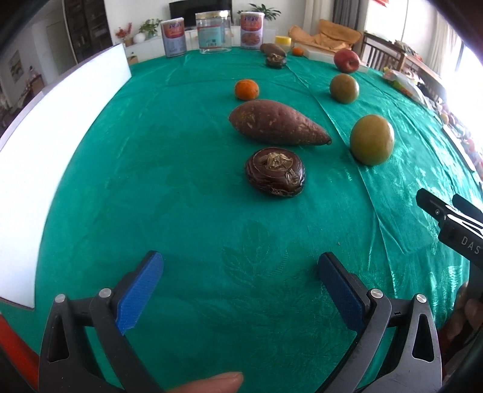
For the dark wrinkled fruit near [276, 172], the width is 4.4 cm.
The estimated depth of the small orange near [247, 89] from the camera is 20.1 cm.
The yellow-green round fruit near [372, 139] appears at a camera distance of 13.1 cm.
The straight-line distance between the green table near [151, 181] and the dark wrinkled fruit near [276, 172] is 10.3 cm.
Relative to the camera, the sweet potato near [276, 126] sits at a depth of 14.2 cm.
